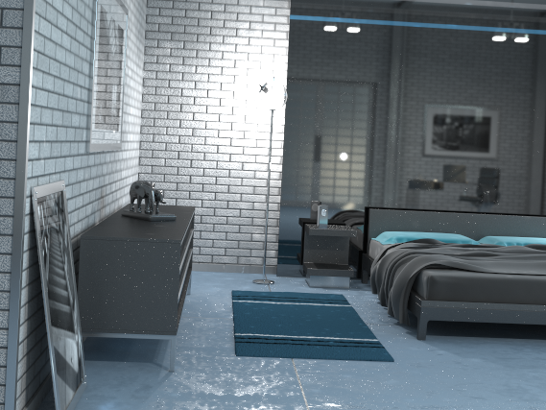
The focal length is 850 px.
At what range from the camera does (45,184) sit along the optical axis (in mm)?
3610

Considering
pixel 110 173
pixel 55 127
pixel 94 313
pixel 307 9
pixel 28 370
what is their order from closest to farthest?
pixel 28 370, pixel 55 127, pixel 94 313, pixel 110 173, pixel 307 9

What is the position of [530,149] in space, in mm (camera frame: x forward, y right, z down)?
(7790, 2360, -512)

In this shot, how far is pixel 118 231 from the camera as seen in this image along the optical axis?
4599 millimetres

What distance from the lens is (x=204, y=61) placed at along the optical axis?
7.71 m

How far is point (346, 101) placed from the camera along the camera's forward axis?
7.66 m

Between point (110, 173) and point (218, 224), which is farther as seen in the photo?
point (218, 224)

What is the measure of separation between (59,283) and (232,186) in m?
4.15

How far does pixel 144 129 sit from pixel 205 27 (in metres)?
1.08

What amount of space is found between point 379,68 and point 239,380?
409 centimetres

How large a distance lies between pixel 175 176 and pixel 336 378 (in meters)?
3.70

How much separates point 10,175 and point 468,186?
5.33 meters

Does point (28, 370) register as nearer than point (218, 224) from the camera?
Yes

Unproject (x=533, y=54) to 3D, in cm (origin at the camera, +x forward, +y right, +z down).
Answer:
(773, 238, -138)

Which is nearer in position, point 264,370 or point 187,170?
point 264,370

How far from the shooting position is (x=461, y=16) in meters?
7.66

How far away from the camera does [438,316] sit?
5.43m

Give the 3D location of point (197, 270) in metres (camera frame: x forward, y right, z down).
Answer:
(7.83, -0.69, 0.59)

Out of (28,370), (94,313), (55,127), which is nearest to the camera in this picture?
(28,370)

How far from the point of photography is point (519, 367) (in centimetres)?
491

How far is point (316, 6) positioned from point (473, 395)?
431 cm

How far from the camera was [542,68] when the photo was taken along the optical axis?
774 centimetres

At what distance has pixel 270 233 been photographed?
7859mm
